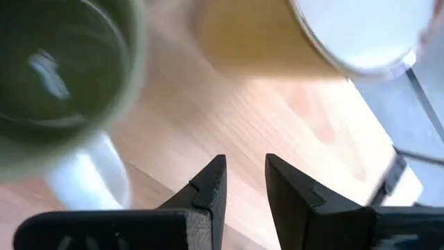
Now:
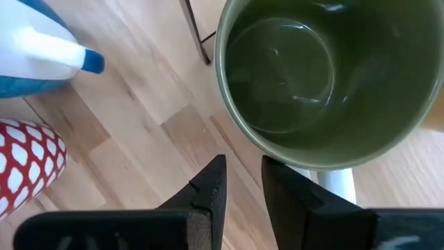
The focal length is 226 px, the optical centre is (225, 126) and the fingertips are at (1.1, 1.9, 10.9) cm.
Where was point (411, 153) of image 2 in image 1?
[242, 104]
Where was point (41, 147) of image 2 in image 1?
out of view
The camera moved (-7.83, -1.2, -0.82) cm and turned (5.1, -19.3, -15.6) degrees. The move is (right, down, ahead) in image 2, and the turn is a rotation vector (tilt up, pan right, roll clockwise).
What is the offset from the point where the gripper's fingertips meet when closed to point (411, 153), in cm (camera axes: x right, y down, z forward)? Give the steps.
Match in image 1: (242, 104)
Lens distortion: small
Corrected for the turn = (242, 104) rotated by (-5.1, 19.3, 15.6) degrees = (326, 140)
Shift in x = 326 - 411 = -85 px
Pixels from centre = 326 - 225 = 101 px
Depth = (focal length * move right - pixels from centre * move ahead) / shift = (226 * (-7.83) - 101 * (-0.82)) / (-85) = (-1769.58 - (-82.82)) / (-85) = -1686.76 / (-85) = 19.8 cm
Right of the camera: about 16.5 cm
Down from the camera: about 2.5 cm
From the fingertips = (right, down, depth) - fingertips = (16.5, 2.5, 19.8) - (1.1, 1.9, 10.9) = (15.4, 0.6, 8.9) cm
Is that point where the fingertips would close? no
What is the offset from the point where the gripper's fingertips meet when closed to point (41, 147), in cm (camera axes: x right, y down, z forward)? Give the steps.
Match in image 1: out of view, so can't triangulate
Depth: about 18.0 cm
Right of the camera: about -14.9 cm
Down from the camera: about 1.7 cm
From the fingertips = (right, down, depth) - fingertips = (-14.9, 1.7, 18.0) - (1.1, 1.9, 10.9) = (-16.0, -0.2, 7.1) cm
Is that point where the fingertips would close? no
